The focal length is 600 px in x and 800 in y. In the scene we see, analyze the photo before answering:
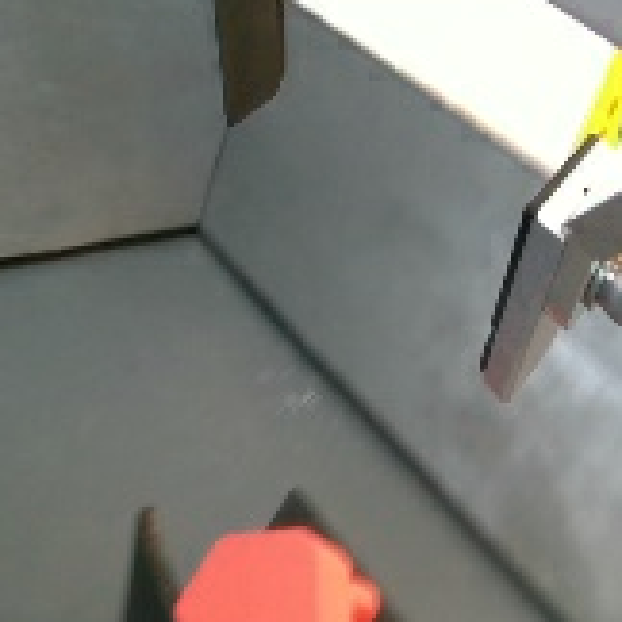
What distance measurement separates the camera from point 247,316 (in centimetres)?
49.0

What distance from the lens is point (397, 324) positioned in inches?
17.97

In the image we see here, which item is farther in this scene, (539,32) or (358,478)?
(539,32)

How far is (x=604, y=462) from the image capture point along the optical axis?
1.250ft

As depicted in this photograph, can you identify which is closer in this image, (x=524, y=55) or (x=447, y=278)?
(x=447, y=278)

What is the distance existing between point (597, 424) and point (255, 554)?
27.6cm

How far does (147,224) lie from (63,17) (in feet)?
0.443

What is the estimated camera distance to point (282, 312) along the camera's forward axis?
0.491 meters

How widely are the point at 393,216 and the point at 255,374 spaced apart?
151 mm

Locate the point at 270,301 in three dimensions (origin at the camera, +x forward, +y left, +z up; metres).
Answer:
(0.498, 0.033, 0.006)

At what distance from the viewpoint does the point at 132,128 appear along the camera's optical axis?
0.508 meters

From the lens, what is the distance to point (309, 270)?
0.497m

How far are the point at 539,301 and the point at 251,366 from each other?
348 mm

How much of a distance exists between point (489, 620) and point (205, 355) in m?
0.233

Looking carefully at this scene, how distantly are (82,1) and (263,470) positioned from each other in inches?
12.66

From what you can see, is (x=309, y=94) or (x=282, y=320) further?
(x=309, y=94)

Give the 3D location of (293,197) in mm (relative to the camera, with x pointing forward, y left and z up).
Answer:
(528, 15, 74)

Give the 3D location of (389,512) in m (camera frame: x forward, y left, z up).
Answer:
(0.388, -0.051, -0.099)

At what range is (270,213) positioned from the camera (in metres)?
0.530

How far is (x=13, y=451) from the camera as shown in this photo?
32.9 centimetres

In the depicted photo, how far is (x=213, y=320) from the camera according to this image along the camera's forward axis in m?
0.473

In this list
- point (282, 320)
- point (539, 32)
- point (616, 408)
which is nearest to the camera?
point (616, 408)

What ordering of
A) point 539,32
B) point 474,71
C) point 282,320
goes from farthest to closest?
1. point 474,71
2. point 539,32
3. point 282,320
